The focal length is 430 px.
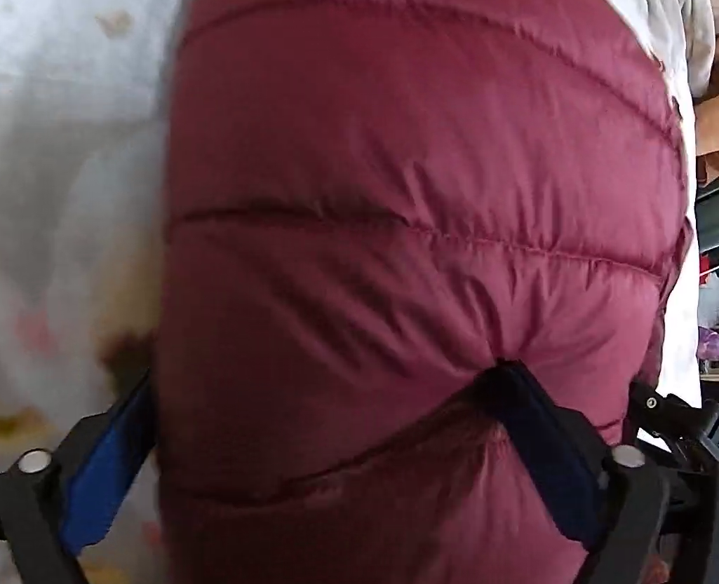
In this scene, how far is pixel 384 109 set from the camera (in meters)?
0.078

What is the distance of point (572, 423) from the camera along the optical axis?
8.3 centimetres

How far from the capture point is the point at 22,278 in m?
0.098

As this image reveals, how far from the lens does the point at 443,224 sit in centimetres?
8.5

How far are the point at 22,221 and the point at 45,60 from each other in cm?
5.3

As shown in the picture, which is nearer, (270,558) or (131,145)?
(270,558)

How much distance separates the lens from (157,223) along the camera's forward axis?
120mm

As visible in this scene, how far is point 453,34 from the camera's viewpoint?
0.081 m

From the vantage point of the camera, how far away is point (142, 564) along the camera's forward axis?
113 mm

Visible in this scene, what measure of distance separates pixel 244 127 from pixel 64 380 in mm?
91

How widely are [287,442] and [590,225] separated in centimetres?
9.1

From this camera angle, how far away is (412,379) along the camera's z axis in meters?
0.091

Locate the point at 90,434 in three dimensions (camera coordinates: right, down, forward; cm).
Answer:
(-5.5, 3.1, 7.4)

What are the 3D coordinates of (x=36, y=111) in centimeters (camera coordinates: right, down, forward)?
(-9.9, -5.3, 9.6)

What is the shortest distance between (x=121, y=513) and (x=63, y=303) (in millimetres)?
71

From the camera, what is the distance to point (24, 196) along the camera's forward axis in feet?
0.319

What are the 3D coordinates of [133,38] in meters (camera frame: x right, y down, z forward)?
(-0.073, -0.082, 0.109)

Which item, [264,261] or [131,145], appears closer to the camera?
[264,261]

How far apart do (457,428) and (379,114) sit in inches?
2.86

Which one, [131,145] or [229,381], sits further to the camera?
[131,145]
